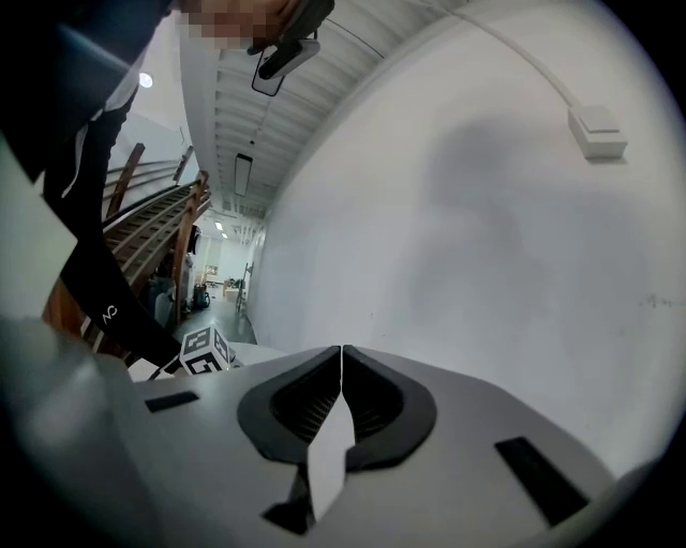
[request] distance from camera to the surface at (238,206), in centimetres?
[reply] It's 326.3 cm away.
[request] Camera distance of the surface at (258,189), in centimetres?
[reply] Around 282.2 cm.
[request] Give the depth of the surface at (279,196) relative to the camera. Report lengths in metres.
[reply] About 2.262 m from the camera.
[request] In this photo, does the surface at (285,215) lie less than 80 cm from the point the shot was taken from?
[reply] Nope.
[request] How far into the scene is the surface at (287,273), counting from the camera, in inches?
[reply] 45.3 in, roughly.
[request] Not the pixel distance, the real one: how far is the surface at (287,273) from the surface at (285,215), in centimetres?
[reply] My estimate is 75.0 cm.
